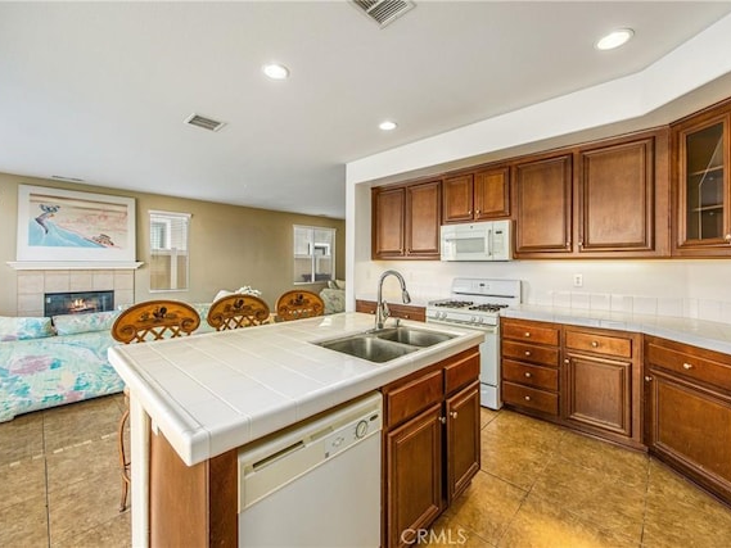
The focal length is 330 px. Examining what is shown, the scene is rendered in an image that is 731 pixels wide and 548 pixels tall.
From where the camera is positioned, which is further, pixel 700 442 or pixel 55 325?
pixel 55 325

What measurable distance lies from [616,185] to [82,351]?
4.74 m

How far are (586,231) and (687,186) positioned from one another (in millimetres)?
632

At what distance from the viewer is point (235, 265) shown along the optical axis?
680cm

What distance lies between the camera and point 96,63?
1.96 meters

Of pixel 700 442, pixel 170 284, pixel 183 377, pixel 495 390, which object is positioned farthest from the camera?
pixel 170 284

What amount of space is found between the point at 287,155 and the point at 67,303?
4.13 m

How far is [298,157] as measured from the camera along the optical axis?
379 cm

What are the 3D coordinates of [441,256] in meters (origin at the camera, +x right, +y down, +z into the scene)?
(0.81, -0.19, 3.55)

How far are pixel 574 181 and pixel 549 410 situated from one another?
6.19 ft

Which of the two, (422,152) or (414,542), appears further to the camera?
(422,152)

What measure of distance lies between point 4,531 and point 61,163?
3.97m

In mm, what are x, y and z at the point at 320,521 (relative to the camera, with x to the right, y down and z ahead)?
(-146, 798, 1055)

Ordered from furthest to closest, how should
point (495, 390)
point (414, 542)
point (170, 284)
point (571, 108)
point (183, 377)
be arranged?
point (170, 284), point (495, 390), point (571, 108), point (414, 542), point (183, 377)

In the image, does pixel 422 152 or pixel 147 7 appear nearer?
pixel 147 7

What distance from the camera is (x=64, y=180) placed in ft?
15.3

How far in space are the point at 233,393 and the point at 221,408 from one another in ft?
0.38

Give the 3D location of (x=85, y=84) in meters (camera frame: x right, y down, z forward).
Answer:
(-1.90, -1.29, 2.17)

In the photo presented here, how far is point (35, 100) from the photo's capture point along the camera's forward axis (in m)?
2.37

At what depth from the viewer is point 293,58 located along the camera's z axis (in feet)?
6.42

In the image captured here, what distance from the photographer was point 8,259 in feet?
14.2

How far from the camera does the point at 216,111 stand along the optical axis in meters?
2.62

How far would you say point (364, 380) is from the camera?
3.80ft
